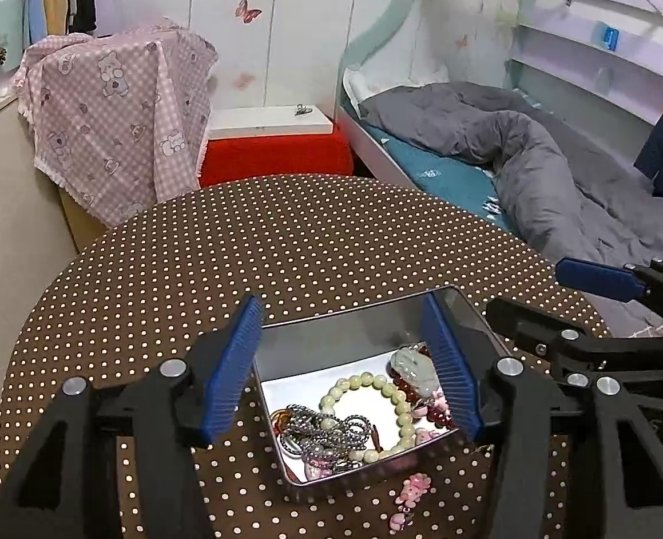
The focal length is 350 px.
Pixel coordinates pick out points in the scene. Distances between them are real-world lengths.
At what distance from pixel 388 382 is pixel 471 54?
205.5cm

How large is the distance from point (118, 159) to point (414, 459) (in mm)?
1053

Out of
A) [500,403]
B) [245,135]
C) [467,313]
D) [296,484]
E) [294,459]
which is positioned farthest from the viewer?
[245,135]

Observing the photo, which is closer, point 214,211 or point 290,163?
point 214,211

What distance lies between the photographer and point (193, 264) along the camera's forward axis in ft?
1.041

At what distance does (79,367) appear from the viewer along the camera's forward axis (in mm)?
215

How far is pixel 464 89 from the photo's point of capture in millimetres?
1429

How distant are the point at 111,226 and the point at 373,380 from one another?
1061 millimetres

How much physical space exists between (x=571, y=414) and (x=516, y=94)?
1943 millimetres

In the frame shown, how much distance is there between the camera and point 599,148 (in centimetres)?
106.4

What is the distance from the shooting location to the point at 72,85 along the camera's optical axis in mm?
692

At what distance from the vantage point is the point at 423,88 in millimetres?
1476

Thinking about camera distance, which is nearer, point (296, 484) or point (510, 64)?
point (296, 484)

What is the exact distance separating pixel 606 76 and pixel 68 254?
96.00 inches

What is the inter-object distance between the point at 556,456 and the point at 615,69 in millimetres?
1825

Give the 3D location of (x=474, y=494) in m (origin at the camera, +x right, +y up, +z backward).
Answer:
(0.089, -0.151, -0.182)

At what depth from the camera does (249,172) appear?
4.698ft

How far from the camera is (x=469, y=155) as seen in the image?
1177 millimetres

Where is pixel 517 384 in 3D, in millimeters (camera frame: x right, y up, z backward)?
(44, -29, -73)

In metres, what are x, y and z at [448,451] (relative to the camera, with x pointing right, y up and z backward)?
(0.072, -0.119, -0.197)

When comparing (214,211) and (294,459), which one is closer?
(294,459)

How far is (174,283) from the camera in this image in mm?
295

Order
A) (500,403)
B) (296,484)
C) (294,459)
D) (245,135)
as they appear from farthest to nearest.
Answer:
(245,135)
(294,459)
(296,484)
(500,403)
